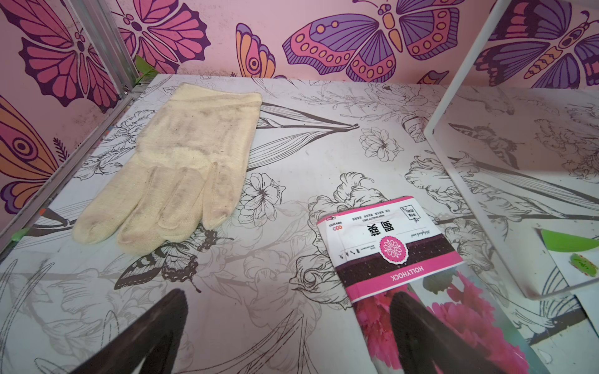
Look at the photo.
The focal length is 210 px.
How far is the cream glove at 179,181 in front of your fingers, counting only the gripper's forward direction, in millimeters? 128 mm
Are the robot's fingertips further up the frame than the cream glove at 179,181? no
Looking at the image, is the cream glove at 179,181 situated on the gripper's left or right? left
